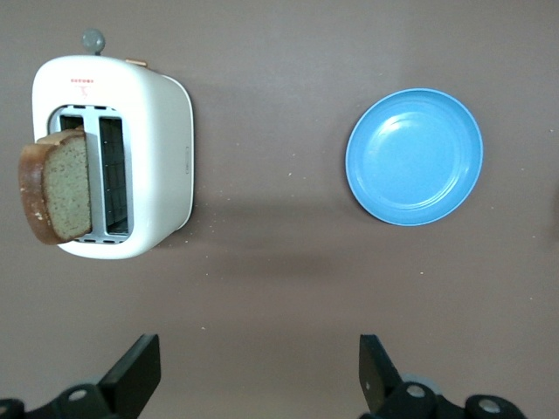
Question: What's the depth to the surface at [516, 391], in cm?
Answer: 60.1 centimetres

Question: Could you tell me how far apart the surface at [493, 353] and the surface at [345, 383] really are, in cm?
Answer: 26.4 centimetres

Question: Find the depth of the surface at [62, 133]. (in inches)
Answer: 13.2 inches

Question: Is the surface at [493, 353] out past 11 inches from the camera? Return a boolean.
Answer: True

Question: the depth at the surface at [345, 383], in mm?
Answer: 604 millimetres

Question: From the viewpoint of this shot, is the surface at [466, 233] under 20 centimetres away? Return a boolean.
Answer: False

